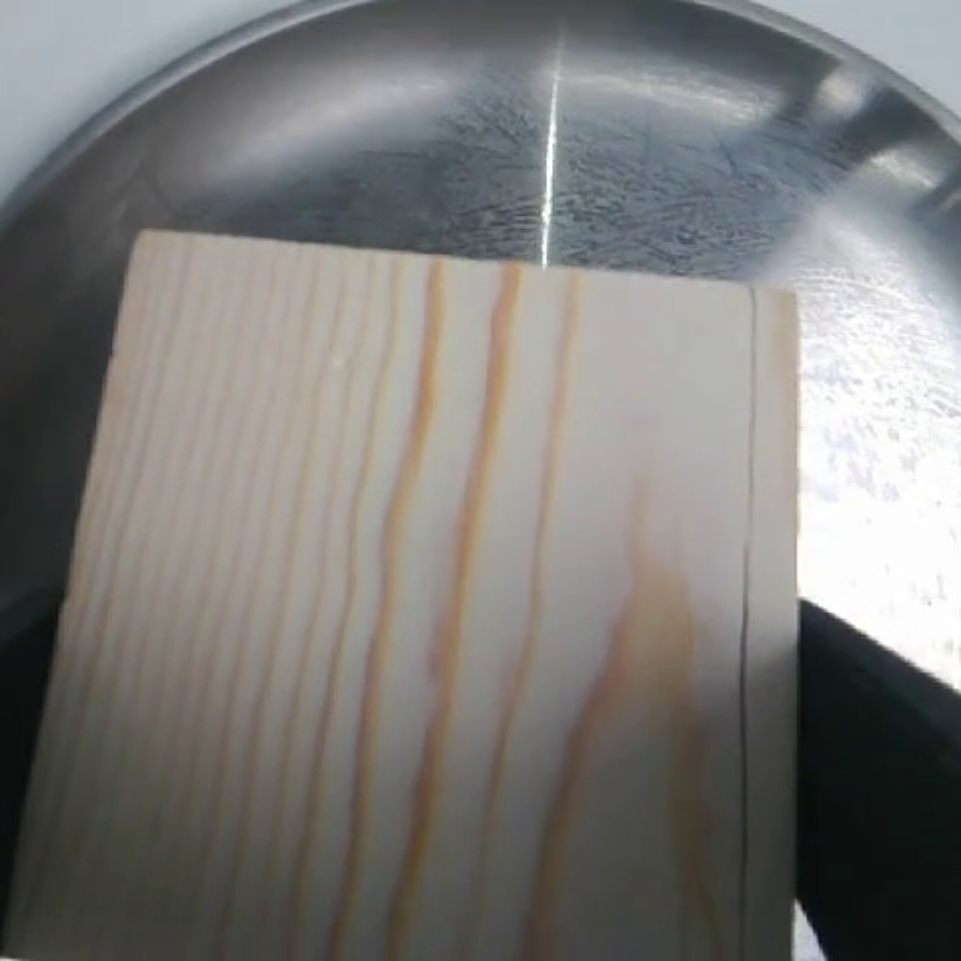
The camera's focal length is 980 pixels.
Prompt: offset fingertips→the plate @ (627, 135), gripper frame, all three axes
Response: 4.4 cm to the right, 6.2 cm up and 10.3 cm forward

